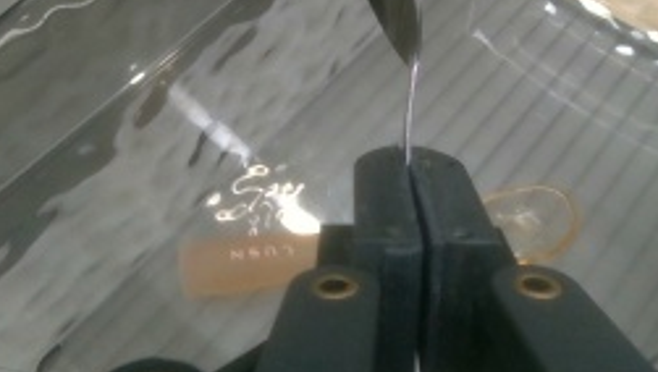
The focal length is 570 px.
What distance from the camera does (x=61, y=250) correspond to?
16.5cm

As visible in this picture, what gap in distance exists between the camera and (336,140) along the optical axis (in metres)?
0.220

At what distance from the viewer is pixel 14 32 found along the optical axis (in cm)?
15.9

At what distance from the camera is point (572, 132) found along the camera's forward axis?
217 mm

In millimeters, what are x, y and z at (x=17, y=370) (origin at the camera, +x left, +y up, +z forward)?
(99, -59, 188)

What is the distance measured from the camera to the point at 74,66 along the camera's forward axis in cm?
18.3

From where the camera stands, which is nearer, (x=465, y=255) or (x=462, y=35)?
(x=465, y=255)

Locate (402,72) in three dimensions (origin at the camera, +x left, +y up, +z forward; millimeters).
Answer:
(-30, 47, 231)

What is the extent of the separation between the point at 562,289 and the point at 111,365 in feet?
0.537

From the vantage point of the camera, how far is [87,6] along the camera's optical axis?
173mm

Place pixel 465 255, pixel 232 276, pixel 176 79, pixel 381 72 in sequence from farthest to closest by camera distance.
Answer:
pixel 381 72 → pixel 232 276 → pixel 176 79 → pixel 465 255

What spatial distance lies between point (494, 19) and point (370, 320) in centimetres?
20.7

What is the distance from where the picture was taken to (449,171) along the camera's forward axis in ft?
0.315

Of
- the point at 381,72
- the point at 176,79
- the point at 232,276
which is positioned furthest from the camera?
the point at 381,72

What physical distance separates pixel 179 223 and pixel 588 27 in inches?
7.33

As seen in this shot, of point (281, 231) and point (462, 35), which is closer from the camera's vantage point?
point (281, 231)

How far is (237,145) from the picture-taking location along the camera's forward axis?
0.668ft

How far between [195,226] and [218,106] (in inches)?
1.96

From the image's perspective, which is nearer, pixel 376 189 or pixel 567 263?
pixel 376 189

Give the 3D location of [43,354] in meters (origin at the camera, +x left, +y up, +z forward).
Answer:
(0.093, -0.055, 0.193)

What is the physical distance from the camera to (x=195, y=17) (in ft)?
0.711

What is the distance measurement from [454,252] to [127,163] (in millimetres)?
115

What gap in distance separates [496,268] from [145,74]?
106 mm
